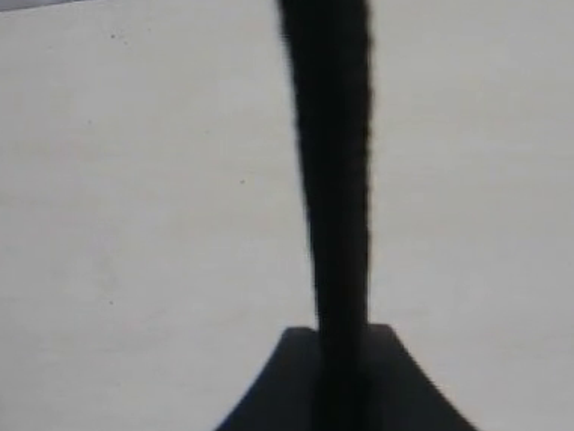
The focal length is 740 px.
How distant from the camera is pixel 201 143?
0.370 metres

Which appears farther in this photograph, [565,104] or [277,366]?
[565,104]

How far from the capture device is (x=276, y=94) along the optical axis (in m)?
0.378

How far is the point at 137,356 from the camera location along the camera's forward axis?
0.961 ft

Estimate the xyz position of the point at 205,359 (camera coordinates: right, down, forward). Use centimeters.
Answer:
(-3.1, 5.4, 28.1)

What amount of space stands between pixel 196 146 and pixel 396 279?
0.456 ft

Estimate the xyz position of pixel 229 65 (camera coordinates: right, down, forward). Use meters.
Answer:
(-0.031, -0.083, 0.409)

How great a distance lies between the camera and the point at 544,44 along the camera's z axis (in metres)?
0.339

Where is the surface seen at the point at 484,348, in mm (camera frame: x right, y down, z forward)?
(66, 44, 246)

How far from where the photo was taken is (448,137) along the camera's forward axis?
319 mm

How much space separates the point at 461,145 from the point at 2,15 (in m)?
0.372

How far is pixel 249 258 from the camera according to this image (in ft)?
1.013

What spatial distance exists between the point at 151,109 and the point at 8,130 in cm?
9.2

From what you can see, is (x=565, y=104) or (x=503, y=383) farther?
(x=565, y=104)

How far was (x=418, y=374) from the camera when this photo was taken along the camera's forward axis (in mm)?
97

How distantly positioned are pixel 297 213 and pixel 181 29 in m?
0.186

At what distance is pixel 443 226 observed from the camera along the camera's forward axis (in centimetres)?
28.7

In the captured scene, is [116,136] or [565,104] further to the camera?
[116,136]

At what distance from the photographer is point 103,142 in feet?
1.303

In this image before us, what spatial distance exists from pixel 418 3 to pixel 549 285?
7.68 inches

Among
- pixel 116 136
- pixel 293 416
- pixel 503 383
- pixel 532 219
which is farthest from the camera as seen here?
pixel 116 136

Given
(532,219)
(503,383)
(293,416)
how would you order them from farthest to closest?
(532,219), (503,383), (293,416)

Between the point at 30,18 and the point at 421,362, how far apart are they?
15.51 inches
